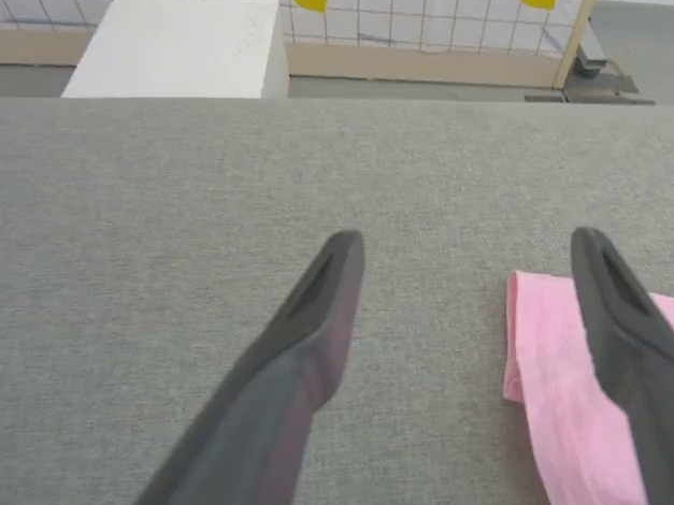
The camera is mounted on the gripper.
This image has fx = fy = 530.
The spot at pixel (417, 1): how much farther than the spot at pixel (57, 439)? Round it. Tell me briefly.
Depth difference is 48 cm.
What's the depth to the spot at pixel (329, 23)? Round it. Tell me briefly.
That's 74 cm.
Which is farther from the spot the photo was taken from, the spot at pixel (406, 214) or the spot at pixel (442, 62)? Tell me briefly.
I'd go with the spot at pixel (442, 62).
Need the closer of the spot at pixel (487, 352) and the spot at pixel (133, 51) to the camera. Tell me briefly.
The spot at pixel (487, 352) is in front.
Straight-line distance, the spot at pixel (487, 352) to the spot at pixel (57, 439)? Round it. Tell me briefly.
Roughly 16 cm in a straight line.
